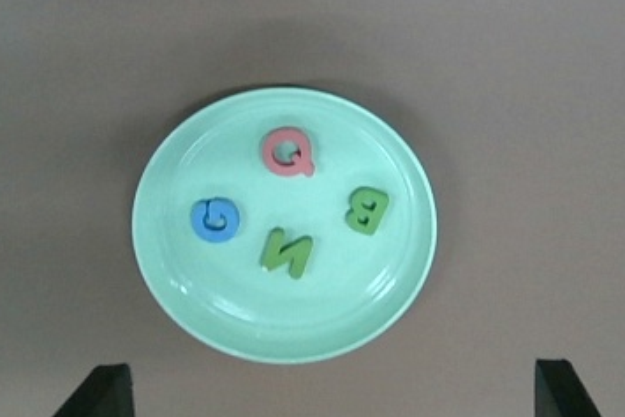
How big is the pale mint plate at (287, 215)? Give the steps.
Actual size ≈ 19.7 cm
Edge pixels: (132, 226), (435, 226)
Size in the image = 435 − 132 = 303 px
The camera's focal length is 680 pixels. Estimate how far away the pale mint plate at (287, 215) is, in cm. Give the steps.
Depth = focal length × actual size ÷ size in the image = 680 × 19.7 ÷ 303 = 44.2 cm
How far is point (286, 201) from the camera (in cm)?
46.5
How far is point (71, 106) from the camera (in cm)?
43.8
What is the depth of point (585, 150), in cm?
47.1
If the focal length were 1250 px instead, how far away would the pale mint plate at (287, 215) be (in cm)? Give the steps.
Depth = focal length × actual size ÷ size in the image = 1250 × 19.7 ÷ 303 = 81.3 cm
